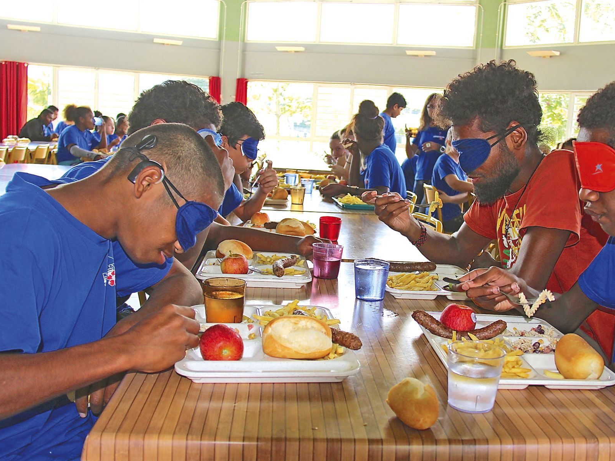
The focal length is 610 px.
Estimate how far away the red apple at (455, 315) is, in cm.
174.3
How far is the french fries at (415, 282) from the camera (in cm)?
230.9
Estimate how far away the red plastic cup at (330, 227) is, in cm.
306.4
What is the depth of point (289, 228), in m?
3.365
